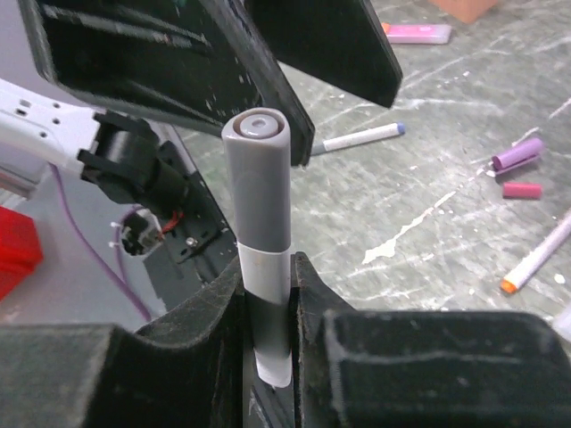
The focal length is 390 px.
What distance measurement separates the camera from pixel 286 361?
0.113 metres

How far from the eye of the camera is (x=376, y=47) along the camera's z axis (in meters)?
0.138

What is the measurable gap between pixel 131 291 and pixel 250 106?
0.466 metres

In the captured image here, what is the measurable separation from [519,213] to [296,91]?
1.032 ft

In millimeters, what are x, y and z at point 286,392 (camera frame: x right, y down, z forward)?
(1, 173, 373)

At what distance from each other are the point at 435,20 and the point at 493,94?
0.137m

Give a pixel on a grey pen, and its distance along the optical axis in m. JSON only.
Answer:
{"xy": [263, 267], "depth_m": 0.090}

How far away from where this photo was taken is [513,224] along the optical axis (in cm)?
34.7

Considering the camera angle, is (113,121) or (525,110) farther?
(113,121)

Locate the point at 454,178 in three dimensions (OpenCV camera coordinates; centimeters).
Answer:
(17.0, -3.5, 38.6)

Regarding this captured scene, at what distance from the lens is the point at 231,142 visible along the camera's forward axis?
0.220 ft

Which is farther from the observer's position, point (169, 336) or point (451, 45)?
point (451, 45)

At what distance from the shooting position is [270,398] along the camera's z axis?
37.8cm

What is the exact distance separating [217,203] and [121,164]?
136mm

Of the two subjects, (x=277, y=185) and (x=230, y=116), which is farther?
(x=230, y=116)

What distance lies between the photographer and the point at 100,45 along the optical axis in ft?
0.377

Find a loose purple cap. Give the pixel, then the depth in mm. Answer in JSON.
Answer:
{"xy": [517, 154], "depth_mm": 349}

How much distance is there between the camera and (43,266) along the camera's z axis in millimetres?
608

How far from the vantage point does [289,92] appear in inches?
3.87
